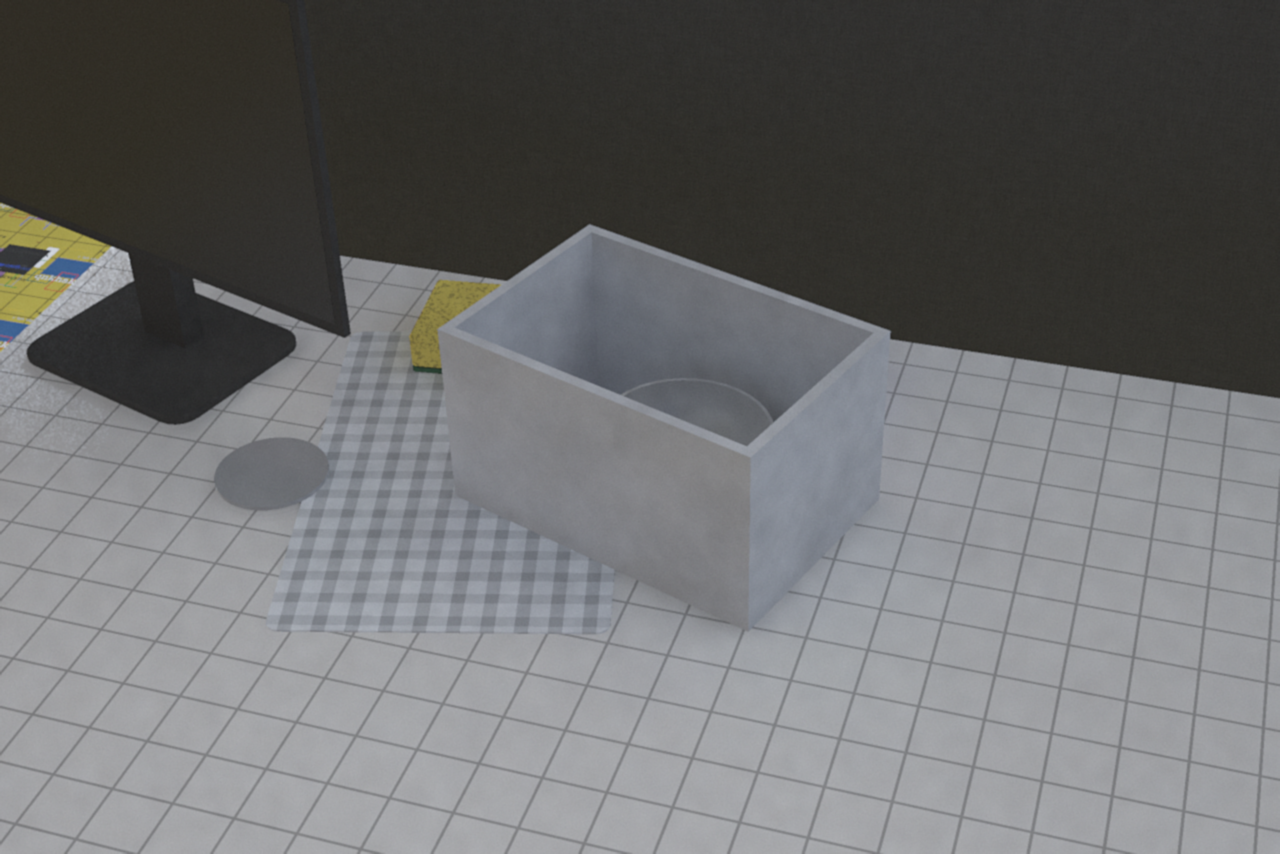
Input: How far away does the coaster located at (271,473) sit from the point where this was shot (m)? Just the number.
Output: 1.60
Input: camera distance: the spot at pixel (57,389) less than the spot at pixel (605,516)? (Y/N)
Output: N
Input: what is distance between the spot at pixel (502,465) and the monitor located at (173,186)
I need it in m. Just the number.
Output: 0.40
